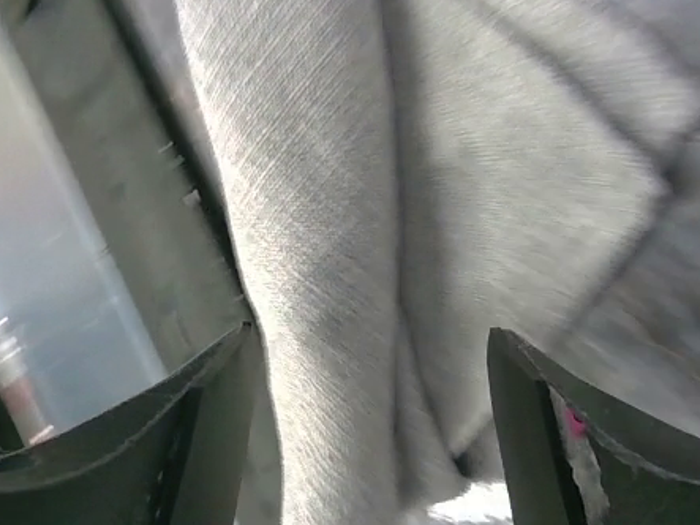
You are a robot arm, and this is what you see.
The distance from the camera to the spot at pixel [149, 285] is 13.0 inches.
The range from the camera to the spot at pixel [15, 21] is 13.3 inches.
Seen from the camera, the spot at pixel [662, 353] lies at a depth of 5.5 inches.
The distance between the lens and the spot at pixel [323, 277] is 6.2 inches.
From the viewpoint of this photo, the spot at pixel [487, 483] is 7.7 inches away.
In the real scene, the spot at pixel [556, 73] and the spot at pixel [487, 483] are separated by 5.1 inches, point to point.
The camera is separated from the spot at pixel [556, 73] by 5.3 inches.
